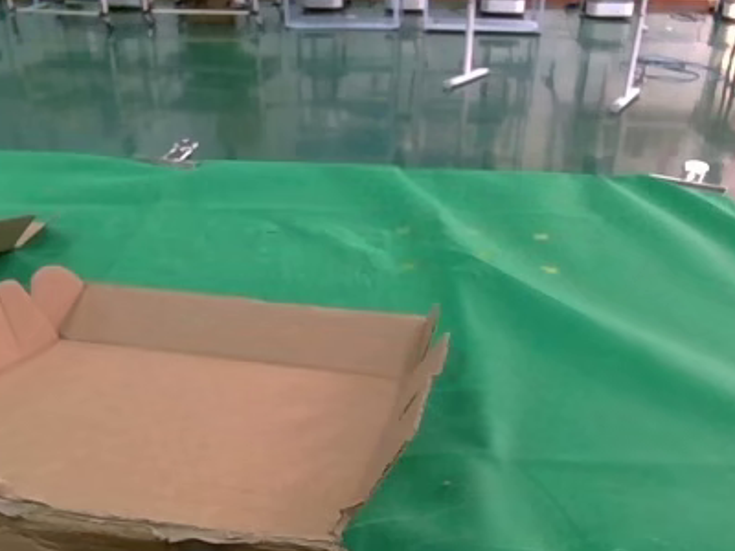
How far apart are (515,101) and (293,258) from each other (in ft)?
10.008

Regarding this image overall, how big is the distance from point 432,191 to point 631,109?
9.658ft

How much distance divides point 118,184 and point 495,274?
0.380 meters

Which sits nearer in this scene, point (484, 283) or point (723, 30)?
point (484, 283)

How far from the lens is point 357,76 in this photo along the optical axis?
3824 mm

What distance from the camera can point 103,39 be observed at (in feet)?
15.239

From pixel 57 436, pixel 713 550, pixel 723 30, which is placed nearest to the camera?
pixel 713 550

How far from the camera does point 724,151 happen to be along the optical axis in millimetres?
2888

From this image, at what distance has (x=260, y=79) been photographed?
3.834 metres

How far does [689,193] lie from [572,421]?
0.378 m

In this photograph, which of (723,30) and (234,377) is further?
(723,30)

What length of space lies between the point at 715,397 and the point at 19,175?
0.650 meters

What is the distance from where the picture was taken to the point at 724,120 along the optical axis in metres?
3.183

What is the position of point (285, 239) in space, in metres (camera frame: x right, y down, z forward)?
(-0.066, -0.028, 0.587)

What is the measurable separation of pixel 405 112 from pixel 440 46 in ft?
3.925

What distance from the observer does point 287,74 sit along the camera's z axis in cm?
388.9

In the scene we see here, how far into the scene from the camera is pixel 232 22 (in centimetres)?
499.1

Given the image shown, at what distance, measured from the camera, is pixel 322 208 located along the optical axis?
2.104 feet

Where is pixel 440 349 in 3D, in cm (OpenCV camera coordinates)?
(3.5, 3.6, 34.6)

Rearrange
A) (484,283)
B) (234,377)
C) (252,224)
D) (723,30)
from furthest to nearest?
(723,30) > (252,224) > (484,283) > (234,377)

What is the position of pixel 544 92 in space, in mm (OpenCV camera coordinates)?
(848, -872, 3540)

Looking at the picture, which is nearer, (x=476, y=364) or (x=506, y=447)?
(x=506, y=447)

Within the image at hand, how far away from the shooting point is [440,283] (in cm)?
51.9
